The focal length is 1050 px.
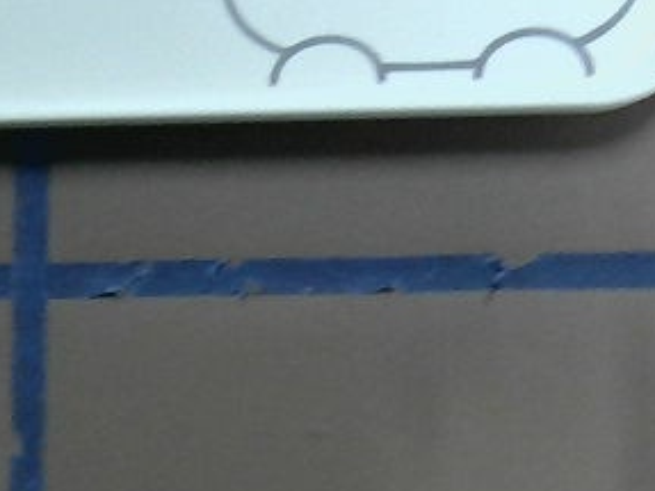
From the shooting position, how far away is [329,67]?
11.45 inches

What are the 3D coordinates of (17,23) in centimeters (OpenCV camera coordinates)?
(-8.6, -6.1, 30.1)

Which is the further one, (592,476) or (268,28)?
(268,28)

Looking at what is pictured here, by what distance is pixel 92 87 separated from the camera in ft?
0.97

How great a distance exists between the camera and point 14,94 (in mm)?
297

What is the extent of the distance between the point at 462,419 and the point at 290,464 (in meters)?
0.05

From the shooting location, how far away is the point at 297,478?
0.28 m

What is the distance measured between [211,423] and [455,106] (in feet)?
0.35

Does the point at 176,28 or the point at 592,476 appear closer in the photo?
the point at 592,476

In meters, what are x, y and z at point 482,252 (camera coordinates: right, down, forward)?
(0.041, 0.002, 0.281)

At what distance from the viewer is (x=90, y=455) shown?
0.930ft

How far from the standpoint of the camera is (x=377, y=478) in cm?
27.5

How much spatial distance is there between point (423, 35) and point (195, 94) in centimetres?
6.4

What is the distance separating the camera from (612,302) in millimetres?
276

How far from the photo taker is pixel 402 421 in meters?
0.28

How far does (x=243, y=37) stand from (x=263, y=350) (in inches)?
3.35

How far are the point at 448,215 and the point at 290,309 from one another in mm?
49

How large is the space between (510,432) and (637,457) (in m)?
0.03

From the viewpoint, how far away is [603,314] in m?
0.28

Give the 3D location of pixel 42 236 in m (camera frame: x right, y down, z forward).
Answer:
(-0.078, -0.002, 0.293)
